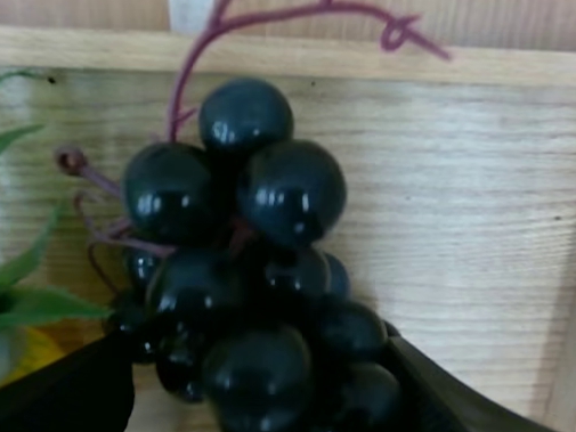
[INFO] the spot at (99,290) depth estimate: 135mm
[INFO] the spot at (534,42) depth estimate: 126mm
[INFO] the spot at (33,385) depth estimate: 83mm
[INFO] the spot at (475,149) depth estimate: 125mm
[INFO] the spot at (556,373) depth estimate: 149mm
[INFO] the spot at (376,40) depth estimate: 124mm
